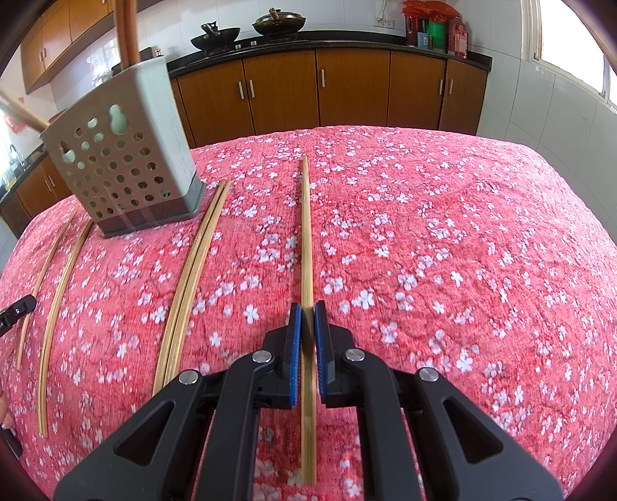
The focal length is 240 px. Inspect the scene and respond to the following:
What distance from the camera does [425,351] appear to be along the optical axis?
0.349ft

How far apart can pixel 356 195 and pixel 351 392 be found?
0.162 meters

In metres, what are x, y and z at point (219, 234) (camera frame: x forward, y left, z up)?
(0.176, 0.069, 0.012)

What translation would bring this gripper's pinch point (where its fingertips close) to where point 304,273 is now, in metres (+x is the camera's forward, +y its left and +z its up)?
(0.015, 0.003, 0.023)

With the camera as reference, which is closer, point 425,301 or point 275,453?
point 275,453

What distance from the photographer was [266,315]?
0.130 meters

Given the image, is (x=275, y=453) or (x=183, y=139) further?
(x=183, y=139)

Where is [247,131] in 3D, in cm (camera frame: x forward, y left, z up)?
(121.9, 34.7, 68.8)

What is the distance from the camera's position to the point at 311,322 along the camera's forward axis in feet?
0.400

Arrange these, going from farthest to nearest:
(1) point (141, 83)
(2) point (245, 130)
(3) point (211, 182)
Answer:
(2) point (245, 130) > (3) point (211, 182) > (1) point (141, 83)

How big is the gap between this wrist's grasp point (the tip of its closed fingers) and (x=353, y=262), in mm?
45

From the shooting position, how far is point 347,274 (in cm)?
14.4

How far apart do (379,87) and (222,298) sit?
140.5 cm

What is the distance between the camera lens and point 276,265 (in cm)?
15.3

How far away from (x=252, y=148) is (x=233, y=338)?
23.1 cm

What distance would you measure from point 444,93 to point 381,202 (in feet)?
4.944

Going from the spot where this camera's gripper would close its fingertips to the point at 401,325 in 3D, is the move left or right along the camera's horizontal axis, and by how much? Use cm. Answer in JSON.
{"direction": "right", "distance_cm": 5.0}

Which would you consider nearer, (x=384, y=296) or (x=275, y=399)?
(x=275, y=399)

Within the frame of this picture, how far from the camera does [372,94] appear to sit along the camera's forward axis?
1103mm

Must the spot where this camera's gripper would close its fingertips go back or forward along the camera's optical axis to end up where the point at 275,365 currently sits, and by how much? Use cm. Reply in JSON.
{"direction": "back", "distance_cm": 5.2}

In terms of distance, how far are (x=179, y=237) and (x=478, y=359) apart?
0.228 meters

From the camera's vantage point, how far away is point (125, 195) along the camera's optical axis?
6.35 inches

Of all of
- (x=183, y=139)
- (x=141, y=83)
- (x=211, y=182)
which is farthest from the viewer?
(x=211, y=182)

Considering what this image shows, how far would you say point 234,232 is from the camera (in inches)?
6.89

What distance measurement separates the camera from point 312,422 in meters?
0.090

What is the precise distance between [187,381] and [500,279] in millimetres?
191

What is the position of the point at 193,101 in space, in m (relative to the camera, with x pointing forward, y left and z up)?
(1.013, 0.636, 0.827)
